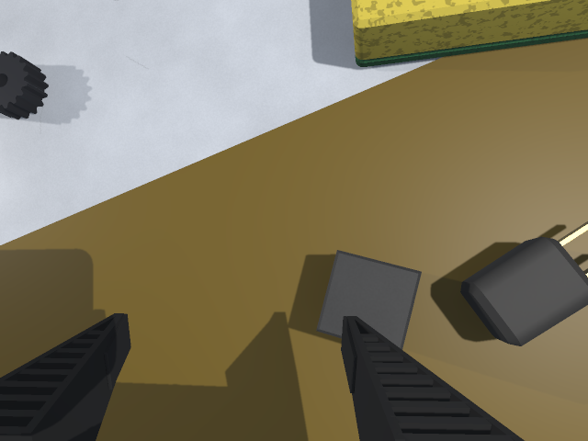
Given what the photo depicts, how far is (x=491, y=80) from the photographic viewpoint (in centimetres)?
19.8

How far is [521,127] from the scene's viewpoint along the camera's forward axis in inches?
7.63

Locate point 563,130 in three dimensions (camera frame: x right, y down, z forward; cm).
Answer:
(10.0, -3.3, 19.2)

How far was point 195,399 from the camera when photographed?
20.0 cm

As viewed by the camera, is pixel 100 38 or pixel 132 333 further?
pixel 100 38

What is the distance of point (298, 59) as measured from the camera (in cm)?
21.3

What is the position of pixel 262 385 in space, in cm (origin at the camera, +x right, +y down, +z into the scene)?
(-1.3, 6.6, 19.7)

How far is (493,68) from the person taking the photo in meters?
0.198

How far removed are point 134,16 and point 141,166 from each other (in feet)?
0.238

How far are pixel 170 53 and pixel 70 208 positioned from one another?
8.5 centimetres

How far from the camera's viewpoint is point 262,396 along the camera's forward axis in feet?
0.644

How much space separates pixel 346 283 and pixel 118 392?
0.112m

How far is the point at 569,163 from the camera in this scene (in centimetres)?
19.0

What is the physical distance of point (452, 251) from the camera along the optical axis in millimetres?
192

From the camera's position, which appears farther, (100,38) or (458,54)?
(100,38)

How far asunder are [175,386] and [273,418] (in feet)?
0.139
